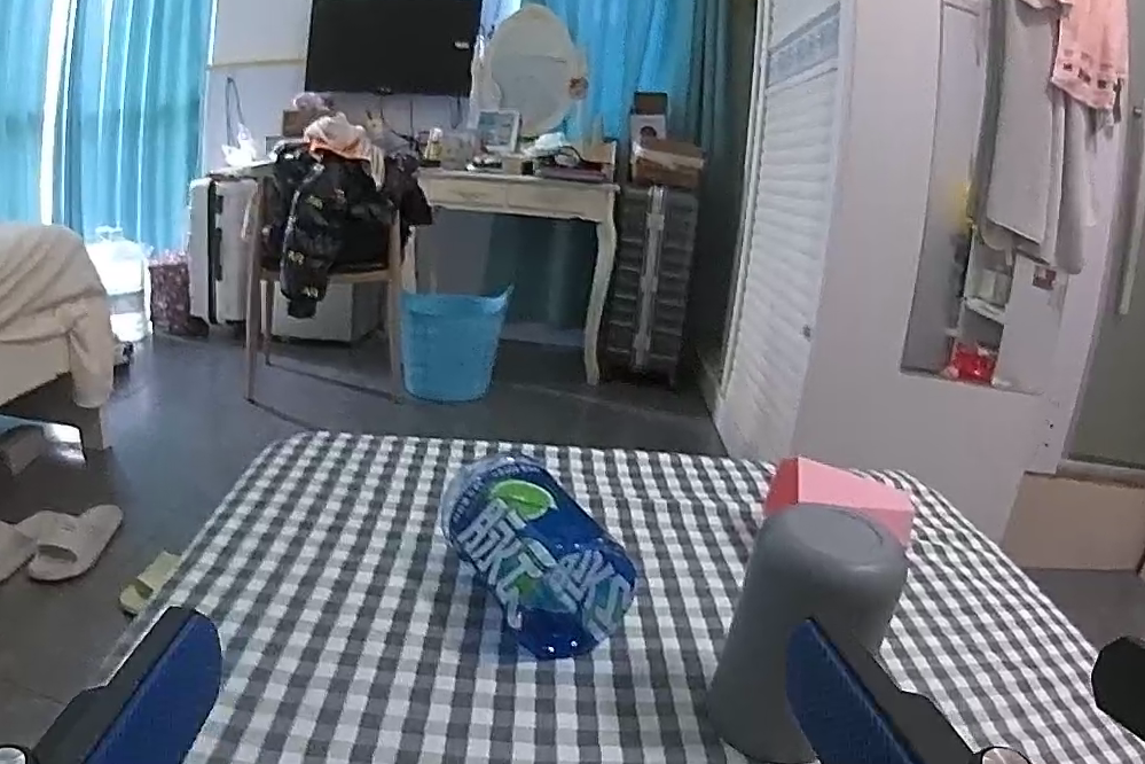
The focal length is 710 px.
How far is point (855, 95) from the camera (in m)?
1.090
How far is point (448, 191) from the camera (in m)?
2.350
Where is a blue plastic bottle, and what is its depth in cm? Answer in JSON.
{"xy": [540, 568], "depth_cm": 31.1}
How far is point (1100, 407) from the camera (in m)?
1.232
